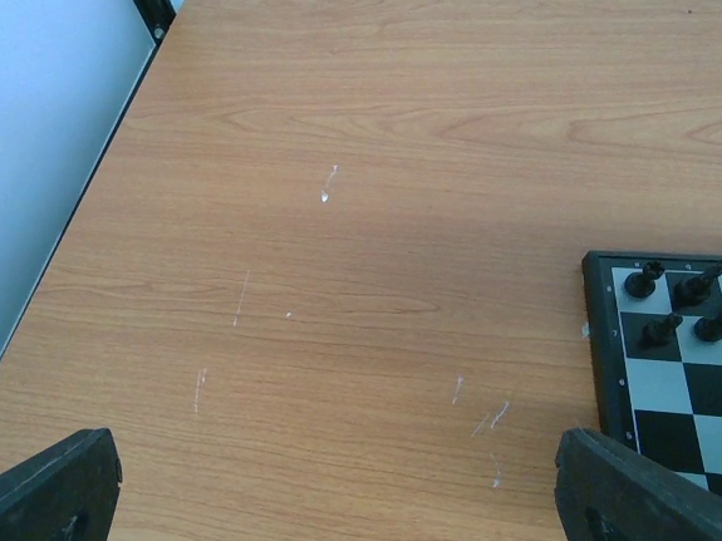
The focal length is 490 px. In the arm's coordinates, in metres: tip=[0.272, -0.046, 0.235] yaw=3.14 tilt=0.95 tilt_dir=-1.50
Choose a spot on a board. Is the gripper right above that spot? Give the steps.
Board: pixel (668, 399)
Spot straight below the gripper: (375, 525)
Gap right in the picture ≈ 0.176 m
Gap up in the picture ≈ 0.065 m
Picture right, in the arm's axes = (cos(yaw), sin(yaw)) = (cos(3.14), sin(3.14)) = (-1.000, 0.002)
Picture up, in the arm's axes = (-sin(yaw), cos(yaw)) = (-0.002, -1.000)
Move = gap right × picture right + gap up × picture up = 0.176 × (-1.000, 0.002) + 0.065 × (-0.002, -1.000) = (-0.176, -0.065) m
New position = tip + move = (0.272, -0.046) + (-0.176, -0.065) = (0.096, -0.111) m
Length of the move = √((-0.176)² + (-0.065)²) = 0.188 m
Lined up (within 0.02 m)? 0.188 ≥ 0.02, so no
